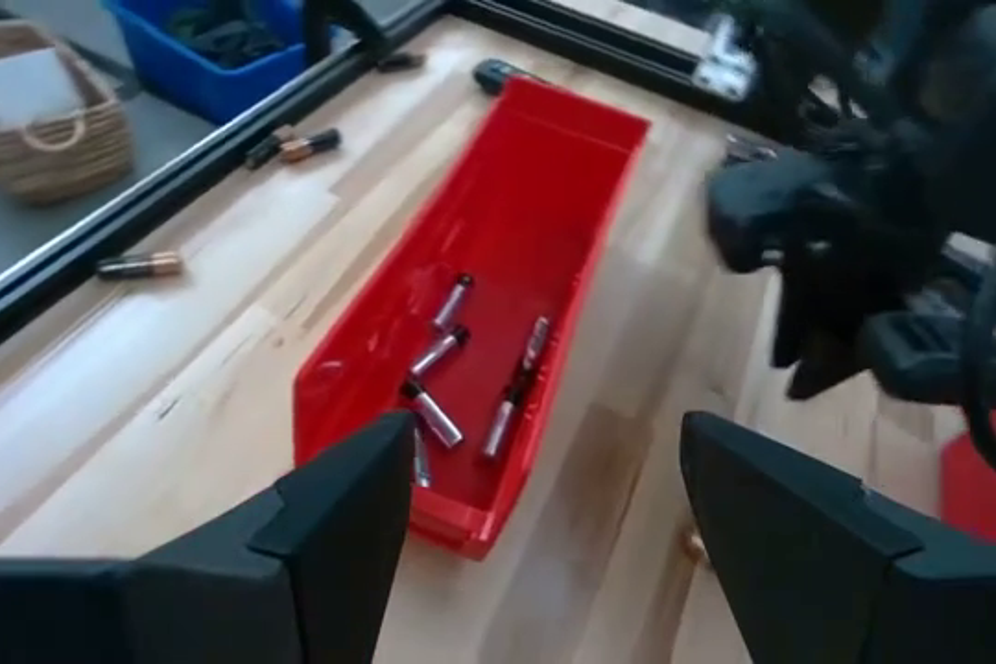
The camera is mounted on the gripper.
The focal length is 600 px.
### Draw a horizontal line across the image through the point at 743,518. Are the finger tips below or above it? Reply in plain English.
The finger tips appear above the point at 743,518 in the image.

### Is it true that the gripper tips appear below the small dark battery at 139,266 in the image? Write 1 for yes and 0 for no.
1.

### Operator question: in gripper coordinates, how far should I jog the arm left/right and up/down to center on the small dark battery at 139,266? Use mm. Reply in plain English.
Move the gripper 243 mm to the left and 32 mm down.

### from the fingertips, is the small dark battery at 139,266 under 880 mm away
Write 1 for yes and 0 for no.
1

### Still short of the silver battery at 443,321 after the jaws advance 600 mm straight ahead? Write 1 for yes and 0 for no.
0

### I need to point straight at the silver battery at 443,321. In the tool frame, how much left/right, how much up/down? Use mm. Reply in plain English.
To line the gripper up with the silver battery at 443,321 in its own frame, it should move 49 mm to the left and 67 mm down.

